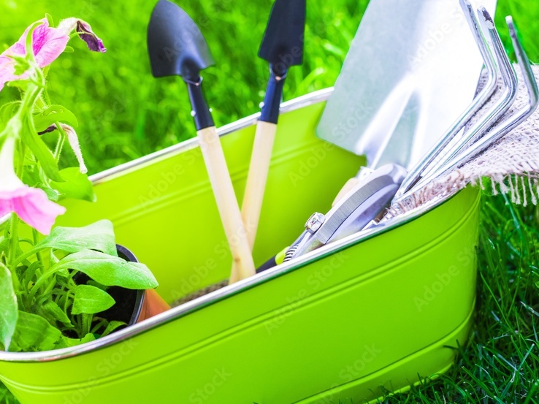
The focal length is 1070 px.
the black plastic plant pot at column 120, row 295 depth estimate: 718 mm
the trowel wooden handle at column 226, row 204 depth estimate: 768 mm
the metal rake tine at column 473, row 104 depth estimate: 695 mm
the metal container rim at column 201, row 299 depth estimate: 637 mm
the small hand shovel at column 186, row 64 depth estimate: 775 mm
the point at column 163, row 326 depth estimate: 637 mm
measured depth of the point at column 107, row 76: 1142 mm
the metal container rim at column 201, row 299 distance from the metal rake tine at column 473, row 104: 218 mm
